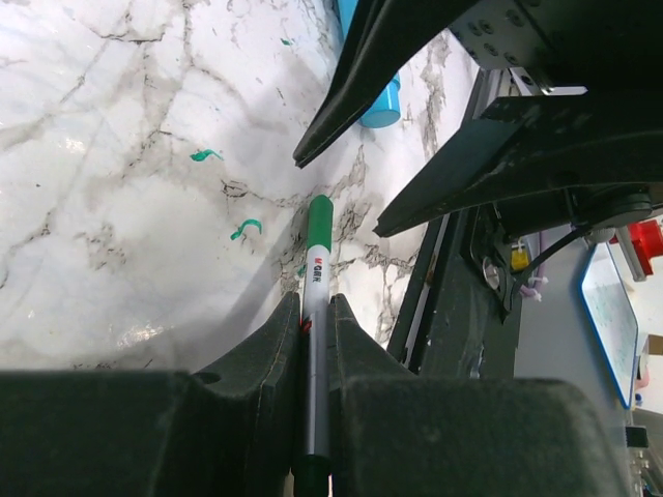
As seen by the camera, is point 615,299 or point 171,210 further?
point 615,299

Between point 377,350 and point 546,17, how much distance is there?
0.10 metres

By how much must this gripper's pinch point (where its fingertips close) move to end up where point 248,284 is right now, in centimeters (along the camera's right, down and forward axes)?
(-3.0, -0.6, 2.2)

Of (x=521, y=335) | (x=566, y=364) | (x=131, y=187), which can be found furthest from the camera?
(x=566, y=364)

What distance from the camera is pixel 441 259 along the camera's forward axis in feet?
1.05

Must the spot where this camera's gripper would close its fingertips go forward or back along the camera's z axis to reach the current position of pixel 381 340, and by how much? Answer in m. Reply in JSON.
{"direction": "forward", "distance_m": 0.081}

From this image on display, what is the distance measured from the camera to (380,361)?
0.290ft

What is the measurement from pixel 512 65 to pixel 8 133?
0.554 ft

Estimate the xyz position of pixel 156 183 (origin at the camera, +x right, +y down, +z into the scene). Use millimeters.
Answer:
(-67, -26, 152)

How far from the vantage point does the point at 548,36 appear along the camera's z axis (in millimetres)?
119

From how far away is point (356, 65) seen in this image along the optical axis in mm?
123

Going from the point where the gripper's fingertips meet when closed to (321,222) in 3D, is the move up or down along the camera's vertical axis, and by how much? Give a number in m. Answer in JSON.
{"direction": "up", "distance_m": 0.033}

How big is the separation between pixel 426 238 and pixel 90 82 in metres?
0.23

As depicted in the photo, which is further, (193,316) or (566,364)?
(566,364)

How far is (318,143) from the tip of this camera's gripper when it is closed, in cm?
5.9

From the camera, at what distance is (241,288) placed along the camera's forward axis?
0.17 metres

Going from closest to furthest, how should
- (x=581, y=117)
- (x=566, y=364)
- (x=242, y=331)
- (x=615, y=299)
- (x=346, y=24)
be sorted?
(x=581, y=117) → (x=242, y=331) → (x=346, y=24) → (x=566, y=364) → (x=615, y=299)

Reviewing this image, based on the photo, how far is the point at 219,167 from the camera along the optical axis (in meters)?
0.17

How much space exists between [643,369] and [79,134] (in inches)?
97.48

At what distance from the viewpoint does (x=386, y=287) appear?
24.7 centimetres

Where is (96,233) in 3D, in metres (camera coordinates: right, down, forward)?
(-0.078, -0.007, 0.132)

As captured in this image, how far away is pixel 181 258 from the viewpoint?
15.2cm

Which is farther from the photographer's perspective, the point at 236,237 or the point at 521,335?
the point at 521,335

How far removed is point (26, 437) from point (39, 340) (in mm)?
103

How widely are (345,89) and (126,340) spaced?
4.24 inches

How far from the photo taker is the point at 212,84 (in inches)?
7.21

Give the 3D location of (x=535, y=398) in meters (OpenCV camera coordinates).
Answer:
(0.016, 0.012, 0.033)
